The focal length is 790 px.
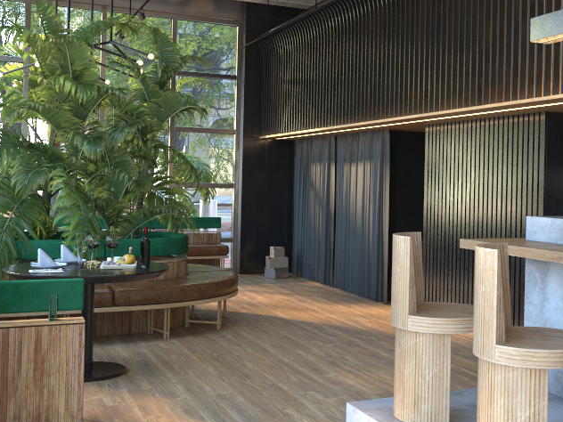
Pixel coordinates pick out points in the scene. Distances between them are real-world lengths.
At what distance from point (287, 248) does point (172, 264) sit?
4.74 meters

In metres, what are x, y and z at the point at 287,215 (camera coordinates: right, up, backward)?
(0.10, -0.07, -12.17)

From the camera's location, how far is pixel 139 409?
4944 millimetres

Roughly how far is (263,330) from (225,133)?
16.9 ft

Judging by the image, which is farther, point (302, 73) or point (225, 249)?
point (225, 249)

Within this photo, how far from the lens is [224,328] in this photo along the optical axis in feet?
25.0

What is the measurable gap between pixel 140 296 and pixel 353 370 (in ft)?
6.63

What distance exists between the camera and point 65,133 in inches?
293

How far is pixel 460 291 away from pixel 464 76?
222cm

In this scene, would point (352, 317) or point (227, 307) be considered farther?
point (227, 307)

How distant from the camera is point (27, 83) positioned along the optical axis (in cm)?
1107

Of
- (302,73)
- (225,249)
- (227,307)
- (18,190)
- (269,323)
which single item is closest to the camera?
(18,190)

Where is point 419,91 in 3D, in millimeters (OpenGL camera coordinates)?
(1302, 1141, -7398)

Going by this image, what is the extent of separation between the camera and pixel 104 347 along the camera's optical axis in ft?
22.2

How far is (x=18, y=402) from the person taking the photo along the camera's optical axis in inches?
169

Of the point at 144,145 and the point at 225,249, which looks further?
the point at 225,249

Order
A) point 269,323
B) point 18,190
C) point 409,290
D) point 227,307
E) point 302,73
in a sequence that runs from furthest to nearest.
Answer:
point 302,73
point 227,307
point 269,323
point 18,190
point 409,290

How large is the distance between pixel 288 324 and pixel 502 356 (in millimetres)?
4644

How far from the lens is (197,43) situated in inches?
466

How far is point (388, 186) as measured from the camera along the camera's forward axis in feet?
29.5

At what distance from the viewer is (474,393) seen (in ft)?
15.3

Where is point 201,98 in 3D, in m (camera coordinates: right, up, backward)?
(-1.16, 1.67, -11.91)

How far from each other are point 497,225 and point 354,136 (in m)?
3.29
